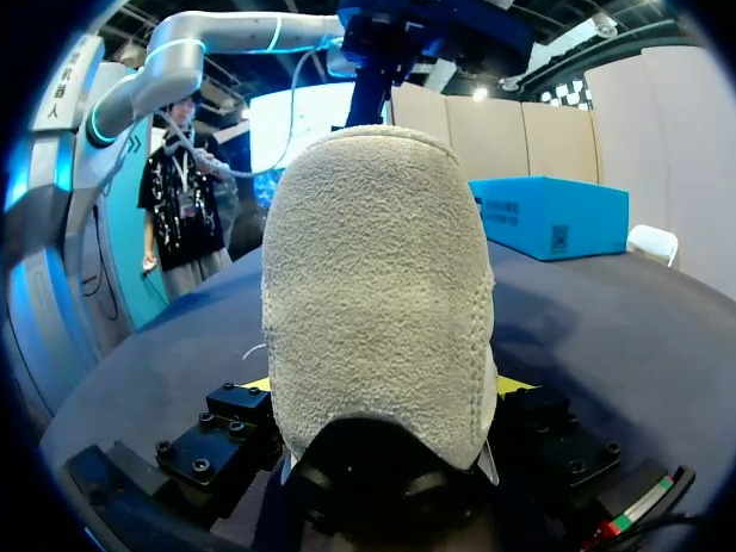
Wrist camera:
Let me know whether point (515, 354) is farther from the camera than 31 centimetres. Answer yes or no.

no

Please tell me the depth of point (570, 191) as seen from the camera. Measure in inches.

11.9 inches

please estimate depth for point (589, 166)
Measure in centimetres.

160.6 centimetres

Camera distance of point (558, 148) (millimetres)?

1703 millimetres

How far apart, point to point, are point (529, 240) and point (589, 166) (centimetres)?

252.9 centimetres

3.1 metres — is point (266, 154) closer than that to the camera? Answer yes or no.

yes

